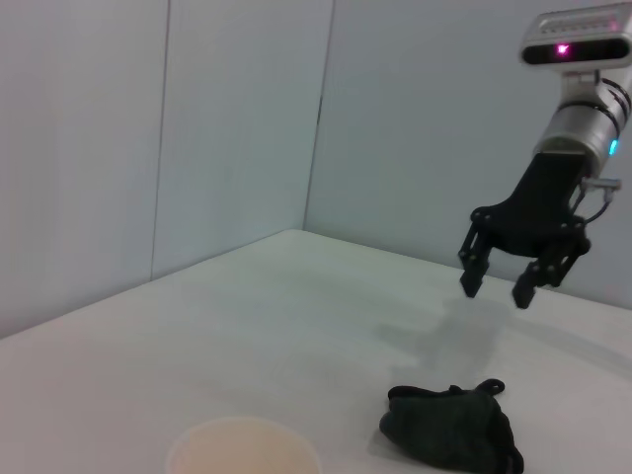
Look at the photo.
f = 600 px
Question: Judging from the image, how far is the spot at pixel (88, 282) from the spot at pixel (365, 102)?
1. 54.7 cm 2. 89.8 cm
Answer: 1. 54.7 cm

Question: What is the distance between the camera and the spot at pixel (287, 87)?
1. 51.6 cm 2. 89.1 cm
Answer: 2. 89.1 cm

Question: What distance is the spot at pixel (365, 102) from the camera at?
1. 295.6 cm 2. 55.7 cm 3. 169.5 cm 4. 97.2 cm
Answer: 4. 97.2 cm

Question: The spot at pixel (198, 306) is how far from the spot at pixel (406, 288)?
1. 29.0 cm 2. 42.7 cm 3. 63.0 cm
Answer: 1. 29.0 cm

Question: The spot at pixel (88, 282) vs the spot at pixel (406, 288): is the first one farther from the camera?
1. Yes 2. No
Answer: 2. No

Question: closer to camera: the spot at pixel (198, 306) or the spot at pixel (88, 370)?
1. the spot at pixel (198, 306) 2. the spot at pixel (88, 370)
Answer: 2. the spot at pixel (88, 370)

Question: Is the camera more than 20 cm away from the spot at pixel (494, 442)?
1. Yes 2. No
Answer: 1. Yes

